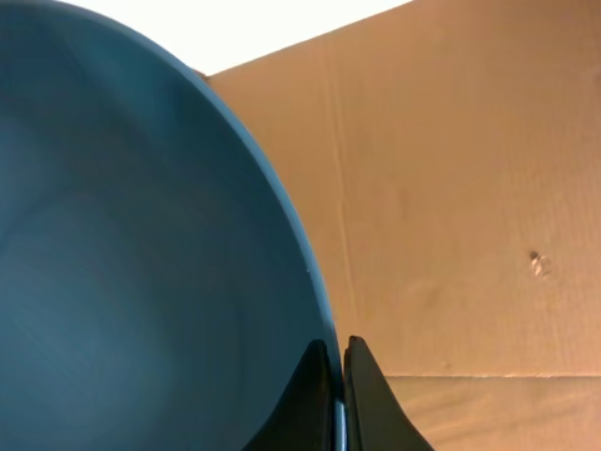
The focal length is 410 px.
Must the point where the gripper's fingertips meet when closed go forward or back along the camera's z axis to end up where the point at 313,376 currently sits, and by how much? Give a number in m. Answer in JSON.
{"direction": "back", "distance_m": 0.019}

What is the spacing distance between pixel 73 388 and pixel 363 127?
0.386 m

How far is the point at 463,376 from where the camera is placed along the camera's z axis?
0.407 m

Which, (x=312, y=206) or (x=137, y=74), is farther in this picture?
(x=312, y=206)

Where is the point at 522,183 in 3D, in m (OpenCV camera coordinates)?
(0.215, -0.040, 0.377)

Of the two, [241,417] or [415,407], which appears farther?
[415,407]

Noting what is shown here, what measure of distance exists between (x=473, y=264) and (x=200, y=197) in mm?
344

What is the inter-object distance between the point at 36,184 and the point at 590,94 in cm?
42.1

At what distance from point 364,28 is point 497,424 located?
1.460 feet

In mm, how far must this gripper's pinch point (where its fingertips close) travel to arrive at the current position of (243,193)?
59

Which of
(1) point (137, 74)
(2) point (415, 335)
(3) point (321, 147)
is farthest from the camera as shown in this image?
(3) point (321, 147)

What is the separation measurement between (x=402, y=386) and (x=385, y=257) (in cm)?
14.2

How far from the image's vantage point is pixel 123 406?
0.460ft

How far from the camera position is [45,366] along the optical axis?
146 mm

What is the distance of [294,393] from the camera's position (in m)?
0.071

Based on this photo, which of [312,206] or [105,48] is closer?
[105,48]

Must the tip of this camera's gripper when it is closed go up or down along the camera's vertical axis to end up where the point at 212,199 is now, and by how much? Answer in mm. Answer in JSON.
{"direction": "up", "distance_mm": 42}

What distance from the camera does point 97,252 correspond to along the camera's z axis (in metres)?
0.142

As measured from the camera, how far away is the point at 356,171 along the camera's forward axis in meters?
0.462

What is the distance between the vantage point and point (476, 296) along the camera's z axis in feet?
1.311

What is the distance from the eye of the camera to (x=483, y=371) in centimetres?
39.7

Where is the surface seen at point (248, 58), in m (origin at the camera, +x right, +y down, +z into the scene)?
(-0.066, -0.216, 0.529)

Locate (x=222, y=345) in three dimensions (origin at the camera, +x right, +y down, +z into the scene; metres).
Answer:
(-0.025, 0.039, 0.134)

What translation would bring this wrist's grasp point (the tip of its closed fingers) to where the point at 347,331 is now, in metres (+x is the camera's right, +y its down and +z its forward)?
(0.049, 0.088, 0.375)

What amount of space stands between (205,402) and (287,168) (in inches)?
15.43

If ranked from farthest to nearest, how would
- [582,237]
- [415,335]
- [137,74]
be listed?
[415,335]
[582,237]
[137,74]

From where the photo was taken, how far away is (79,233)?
0.470ft
